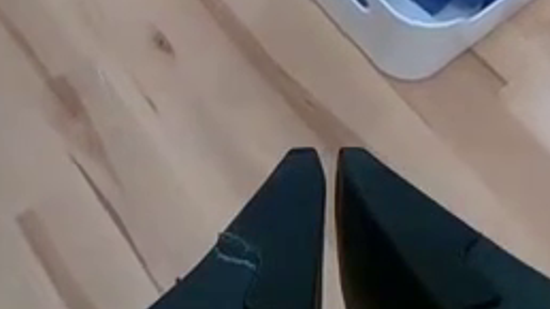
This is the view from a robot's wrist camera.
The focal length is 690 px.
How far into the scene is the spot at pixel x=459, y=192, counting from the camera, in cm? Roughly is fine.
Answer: approximately 39cm
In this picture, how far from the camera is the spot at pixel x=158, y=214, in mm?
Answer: approximately 393mm
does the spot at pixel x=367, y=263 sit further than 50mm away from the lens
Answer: yes
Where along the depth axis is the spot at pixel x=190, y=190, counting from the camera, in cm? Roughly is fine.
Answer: approximately 40cm
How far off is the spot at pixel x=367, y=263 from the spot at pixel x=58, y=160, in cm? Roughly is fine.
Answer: approximately 35cm
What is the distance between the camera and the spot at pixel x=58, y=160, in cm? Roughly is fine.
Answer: approximately 41cm
